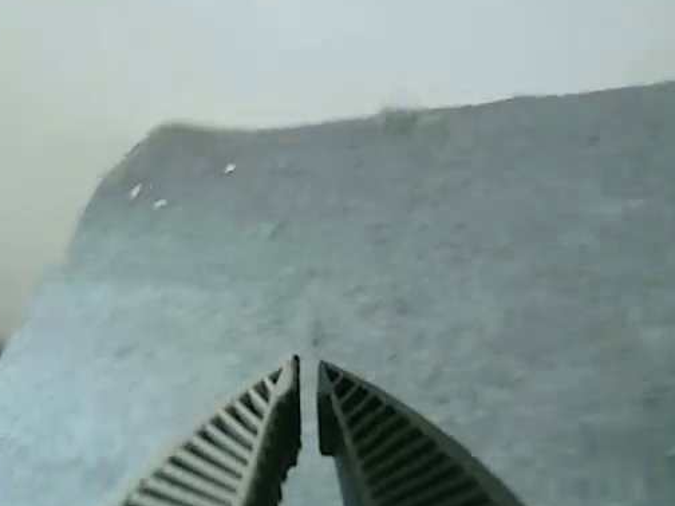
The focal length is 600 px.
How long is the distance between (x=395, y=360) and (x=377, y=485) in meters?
0.23

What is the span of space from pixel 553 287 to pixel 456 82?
0.700 feet

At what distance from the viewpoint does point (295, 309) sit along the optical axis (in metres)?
0.37

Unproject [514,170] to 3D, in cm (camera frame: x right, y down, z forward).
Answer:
(11.1, -5.2, 37.6)

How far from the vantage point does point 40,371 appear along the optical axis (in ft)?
1.36

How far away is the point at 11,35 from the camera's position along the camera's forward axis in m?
0.56

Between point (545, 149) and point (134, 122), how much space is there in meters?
0.38

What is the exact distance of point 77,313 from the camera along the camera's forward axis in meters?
0.43

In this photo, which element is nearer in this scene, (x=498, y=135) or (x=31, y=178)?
(x=498, y=135)

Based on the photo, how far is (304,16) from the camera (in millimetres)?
459

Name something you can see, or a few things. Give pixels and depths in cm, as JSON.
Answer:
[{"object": "pale wall", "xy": [339, 23], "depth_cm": 45.5}]

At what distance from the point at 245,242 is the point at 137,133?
9.23 inches

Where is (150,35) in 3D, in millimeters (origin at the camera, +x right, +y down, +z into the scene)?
(-155, -181, 517)

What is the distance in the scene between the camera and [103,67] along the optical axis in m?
0.55

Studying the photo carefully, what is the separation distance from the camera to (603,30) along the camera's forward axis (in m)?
0.41

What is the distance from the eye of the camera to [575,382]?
280mm

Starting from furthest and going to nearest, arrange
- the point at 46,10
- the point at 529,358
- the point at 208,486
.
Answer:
the point at 46,10
the point at 529,358
the point at 208,486

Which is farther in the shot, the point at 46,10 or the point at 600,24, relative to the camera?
the point at 46,10
